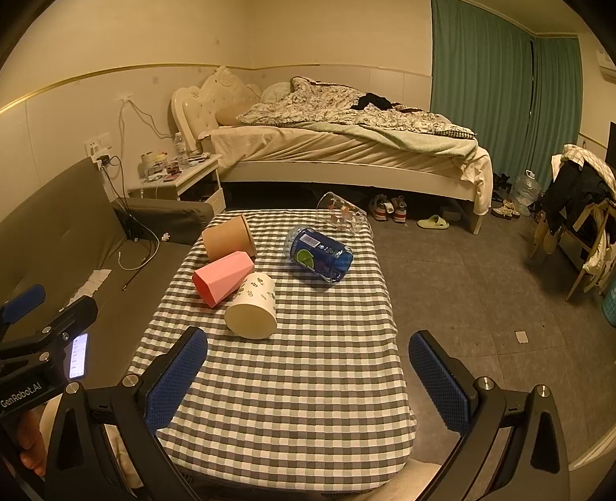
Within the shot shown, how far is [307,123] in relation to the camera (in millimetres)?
1350

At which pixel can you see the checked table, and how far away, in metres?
(294, 389), 0.266 metres

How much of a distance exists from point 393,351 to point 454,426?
0.262 metres

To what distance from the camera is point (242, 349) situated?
313 mm

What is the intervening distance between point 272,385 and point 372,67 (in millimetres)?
2990

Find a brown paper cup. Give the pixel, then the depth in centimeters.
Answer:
[229,242], 41.7 centimeters

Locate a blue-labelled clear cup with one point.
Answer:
[318,253]

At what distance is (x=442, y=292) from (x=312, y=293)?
932 millimetres

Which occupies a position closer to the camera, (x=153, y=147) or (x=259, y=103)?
(x=153, y=147)

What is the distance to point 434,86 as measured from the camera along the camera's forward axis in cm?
208.3

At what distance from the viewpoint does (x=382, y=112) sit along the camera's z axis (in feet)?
5.034

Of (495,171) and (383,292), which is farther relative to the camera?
(495,171)

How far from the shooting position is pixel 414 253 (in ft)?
4.244

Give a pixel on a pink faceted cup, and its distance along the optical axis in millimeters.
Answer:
(223, 278), 359 millimeters

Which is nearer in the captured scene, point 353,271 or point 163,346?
point 163,346

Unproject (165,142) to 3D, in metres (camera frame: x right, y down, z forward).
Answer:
(-0.948, -0.728, 1.294)

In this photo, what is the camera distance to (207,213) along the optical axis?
853 millimetres

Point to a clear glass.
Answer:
(340, 212)

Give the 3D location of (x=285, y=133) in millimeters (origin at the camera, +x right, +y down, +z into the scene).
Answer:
(-138, -716, 1358)

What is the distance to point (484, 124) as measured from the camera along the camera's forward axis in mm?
2148

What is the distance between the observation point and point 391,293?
3.495 feet

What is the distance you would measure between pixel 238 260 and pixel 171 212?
0.643 m
